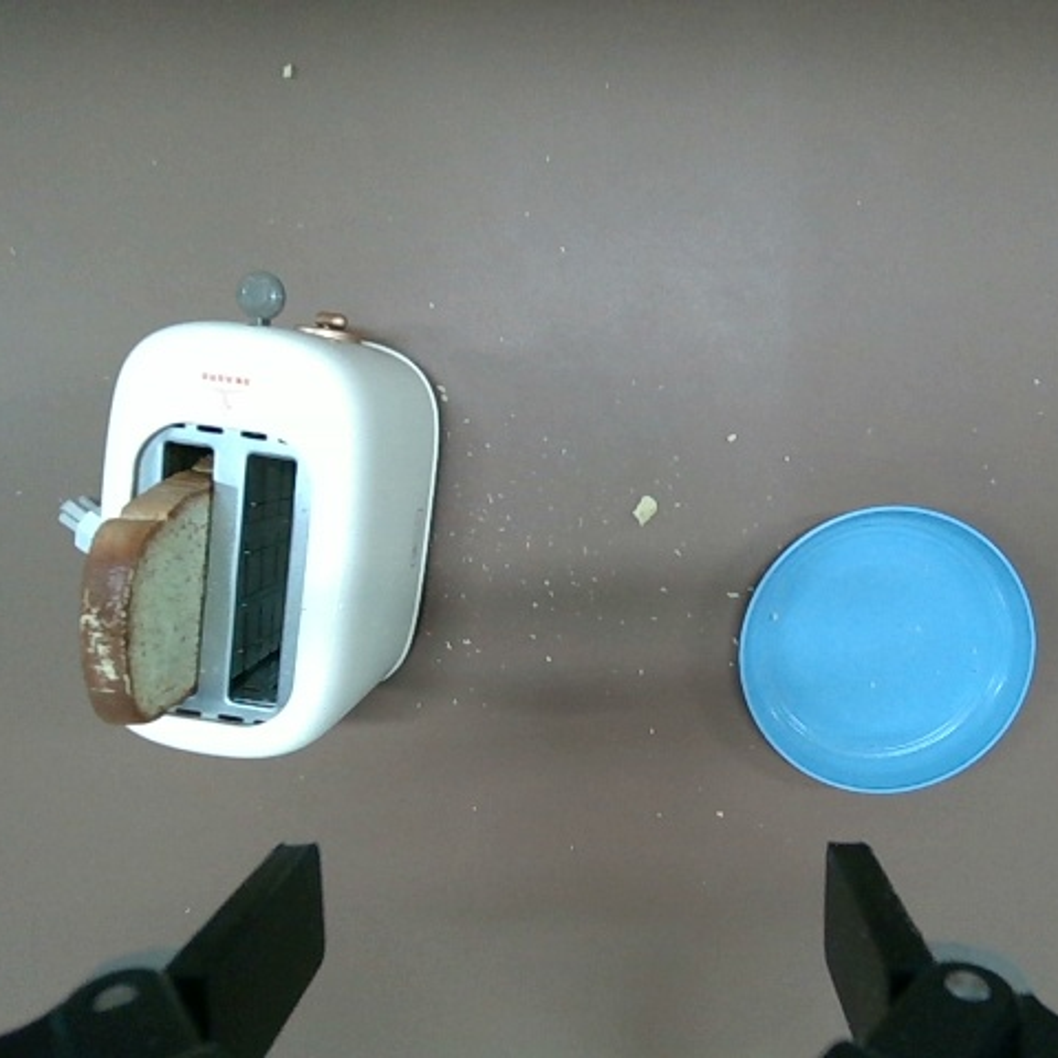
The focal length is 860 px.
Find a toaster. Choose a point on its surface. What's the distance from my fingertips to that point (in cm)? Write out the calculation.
Where the fingertips would meet: at (577, 860), depth ~ 16.4 cm
Toaster: at (338, 532), depth ~ 42.2 cm
Ahead = object depth - fingertip depth = 42.2 - 16.4 = 25.8 cm
Right of the fingertips ~ -13.4 cm
Down from the fingertips ~ -6.5 cm
Total distance = sqrt(ahead**2 + right**2 + down**2) = sqrt(25.8**2 + (-13.4)**2 + (-6.5)**2) = 29.8 cm
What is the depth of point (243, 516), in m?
0.42
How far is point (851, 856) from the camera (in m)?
0.14
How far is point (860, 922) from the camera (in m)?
0.12
